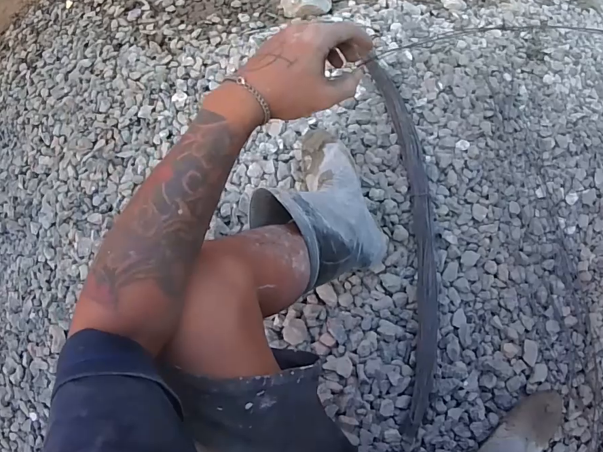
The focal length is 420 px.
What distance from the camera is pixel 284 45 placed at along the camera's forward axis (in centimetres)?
31.3

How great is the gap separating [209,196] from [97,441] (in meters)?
0.189

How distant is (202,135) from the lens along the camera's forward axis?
0.296 meters

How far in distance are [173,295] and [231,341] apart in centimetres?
6.6

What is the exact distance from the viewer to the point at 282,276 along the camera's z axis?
0.437m

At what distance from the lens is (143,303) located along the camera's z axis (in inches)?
10.65

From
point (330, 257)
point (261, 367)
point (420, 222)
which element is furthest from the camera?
point (420, 222)

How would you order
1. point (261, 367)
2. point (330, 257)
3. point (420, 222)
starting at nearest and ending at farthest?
point (261, 367) → point (330, 257) → point (420, 222)

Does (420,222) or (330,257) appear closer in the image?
(330,257)

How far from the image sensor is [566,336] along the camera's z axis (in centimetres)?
63.0

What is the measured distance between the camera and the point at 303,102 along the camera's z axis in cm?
32.0

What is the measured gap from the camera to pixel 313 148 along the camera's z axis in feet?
2.355

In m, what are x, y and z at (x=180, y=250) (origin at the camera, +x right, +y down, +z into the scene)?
(-0.086, 0.018, 0.288)

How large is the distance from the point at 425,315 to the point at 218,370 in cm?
41.4

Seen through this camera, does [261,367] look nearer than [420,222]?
Yes

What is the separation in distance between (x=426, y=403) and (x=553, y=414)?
227 mm

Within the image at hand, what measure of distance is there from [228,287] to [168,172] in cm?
10.8

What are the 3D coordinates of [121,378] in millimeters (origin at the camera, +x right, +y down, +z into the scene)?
(-113, 98, 233)

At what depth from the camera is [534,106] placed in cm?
82.2

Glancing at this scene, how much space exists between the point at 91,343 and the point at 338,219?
40.8cm

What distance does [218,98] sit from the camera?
304 millimetres

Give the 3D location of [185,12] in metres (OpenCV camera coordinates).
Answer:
(-0.351, -0.624, 1.089)
